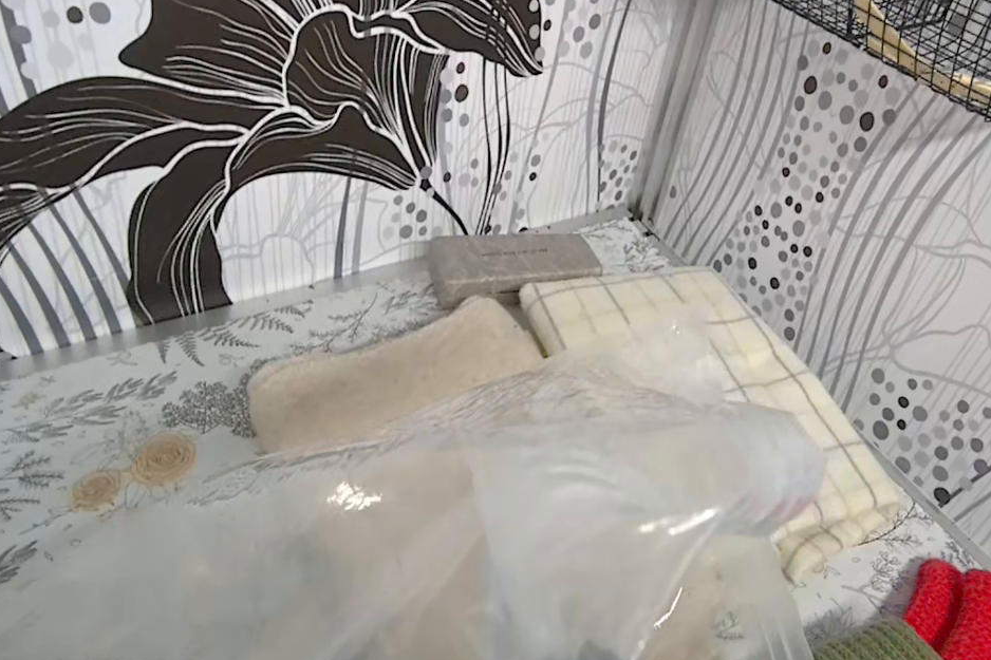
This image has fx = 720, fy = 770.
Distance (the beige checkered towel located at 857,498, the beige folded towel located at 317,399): 0.40 m
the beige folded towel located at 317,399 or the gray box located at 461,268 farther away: the gray box
